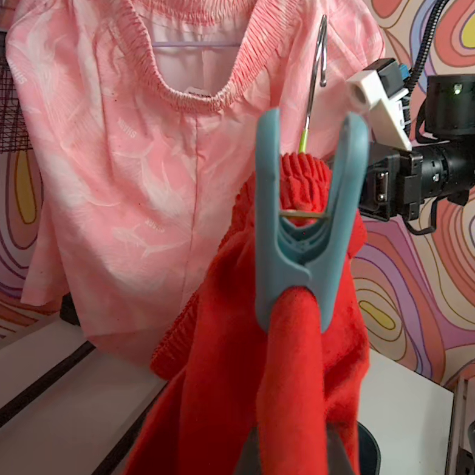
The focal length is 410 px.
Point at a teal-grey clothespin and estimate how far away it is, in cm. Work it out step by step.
Location: (299, 254)
Edge pixels: (256, 218), (353, 225)
Size in the image = √((353 − 256)² + (225 − 218)²) = 97 px
Physical size ≈ 2.1 cm
Depth = focal length × physical size / size in the image = 410 × 2.1 / 97 = 8.9 cm
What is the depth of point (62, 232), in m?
0.42
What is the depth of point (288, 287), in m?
0.09
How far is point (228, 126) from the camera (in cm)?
47.3
